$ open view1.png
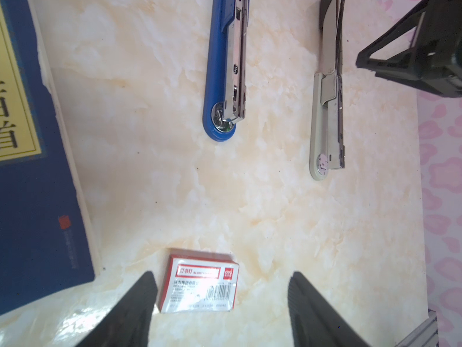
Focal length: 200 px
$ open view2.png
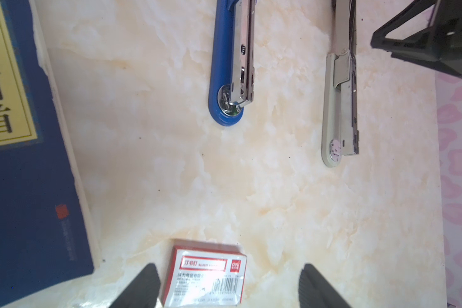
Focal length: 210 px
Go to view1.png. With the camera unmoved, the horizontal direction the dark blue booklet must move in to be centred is right.
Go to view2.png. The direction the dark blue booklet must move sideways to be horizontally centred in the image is right.
